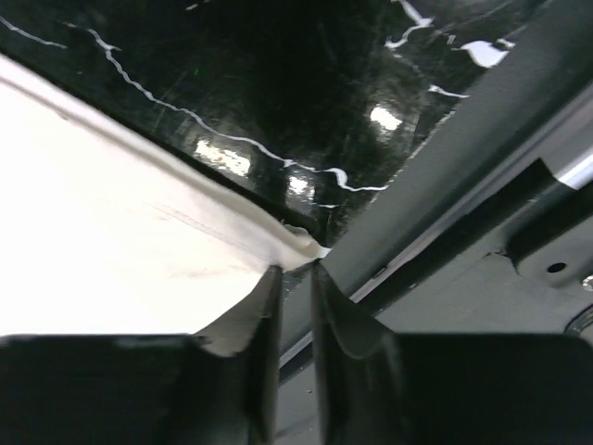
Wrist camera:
depth of the spot at (447,21)	8 cm
distance to the spot at (351,318) minus distance to the spot at (380,402)	5 cm
the spot at (27,195) camera depth	12 cm
the spot at (213,34) camera depth	8 cm
